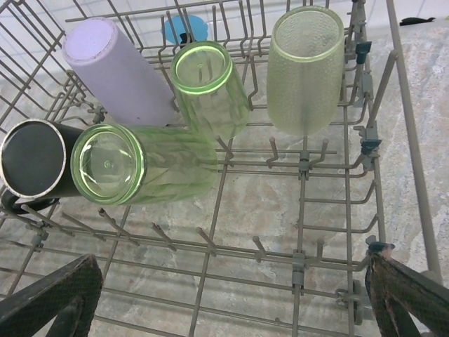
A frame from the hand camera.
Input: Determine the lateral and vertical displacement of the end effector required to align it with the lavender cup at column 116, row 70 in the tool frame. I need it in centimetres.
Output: 11.7 centimetres left / 4.2 centimetres up.
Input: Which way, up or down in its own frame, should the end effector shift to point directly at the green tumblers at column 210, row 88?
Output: Up.
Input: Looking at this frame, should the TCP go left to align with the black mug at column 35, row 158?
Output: Yes.
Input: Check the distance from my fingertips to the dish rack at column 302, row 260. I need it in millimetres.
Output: 168 millimetres.
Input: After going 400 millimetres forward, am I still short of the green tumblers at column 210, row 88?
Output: No.
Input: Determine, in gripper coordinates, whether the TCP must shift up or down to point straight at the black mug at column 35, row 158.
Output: Down.
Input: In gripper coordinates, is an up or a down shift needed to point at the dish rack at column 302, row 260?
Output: Down.
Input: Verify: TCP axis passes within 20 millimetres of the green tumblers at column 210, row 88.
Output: No.
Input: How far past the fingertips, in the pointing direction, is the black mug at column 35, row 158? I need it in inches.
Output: 6.8 inches.
